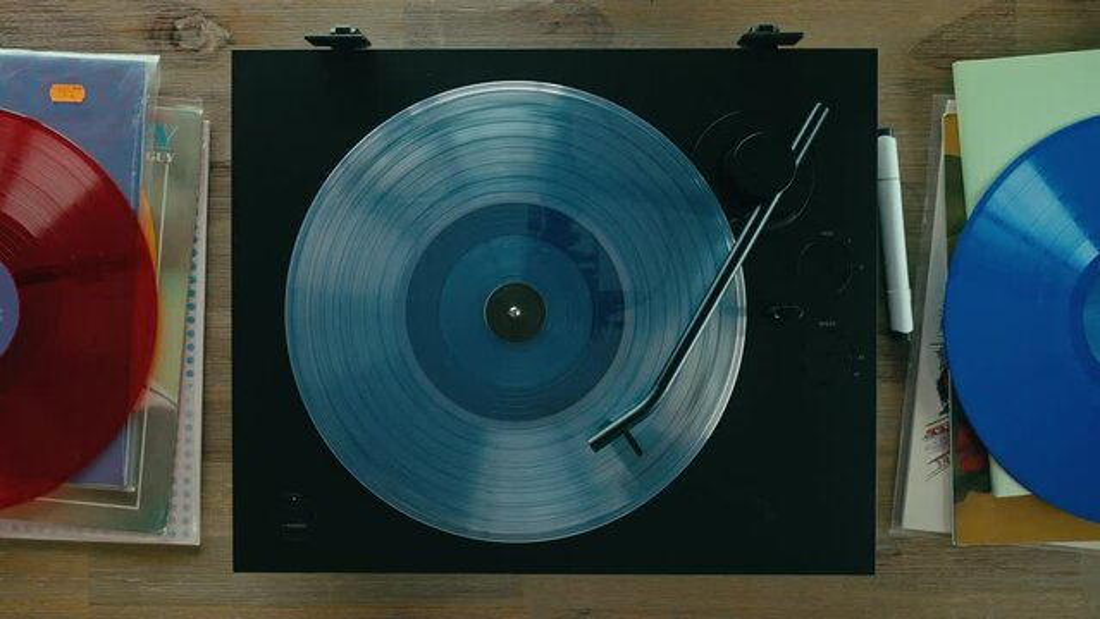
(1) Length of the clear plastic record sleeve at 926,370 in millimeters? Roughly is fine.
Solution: approx. 334mm
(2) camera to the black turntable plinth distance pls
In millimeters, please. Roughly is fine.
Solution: approx. 927mm
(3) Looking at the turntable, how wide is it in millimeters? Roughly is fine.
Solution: approx. 408mm
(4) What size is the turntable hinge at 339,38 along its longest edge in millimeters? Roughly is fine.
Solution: approx. 41mm
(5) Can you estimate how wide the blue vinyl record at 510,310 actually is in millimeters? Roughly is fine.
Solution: approx. 288mm
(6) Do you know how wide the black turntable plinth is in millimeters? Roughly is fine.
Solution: approx. 416mm
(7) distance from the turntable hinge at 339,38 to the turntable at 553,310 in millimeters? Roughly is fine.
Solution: approx. 221mm
